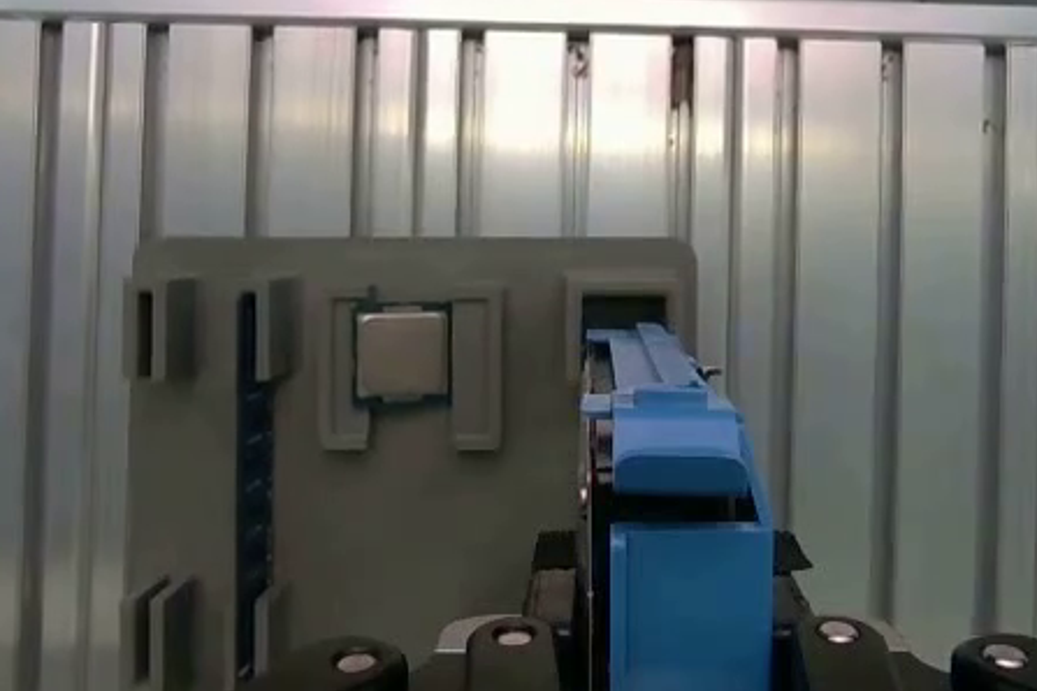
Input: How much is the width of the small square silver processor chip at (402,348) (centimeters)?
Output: 3.2 cm
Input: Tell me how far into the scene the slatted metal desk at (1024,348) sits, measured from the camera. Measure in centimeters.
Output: 34.8 cm
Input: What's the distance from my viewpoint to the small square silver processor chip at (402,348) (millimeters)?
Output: 326 mm
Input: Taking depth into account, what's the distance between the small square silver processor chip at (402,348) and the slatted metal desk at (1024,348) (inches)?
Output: 9.1 in
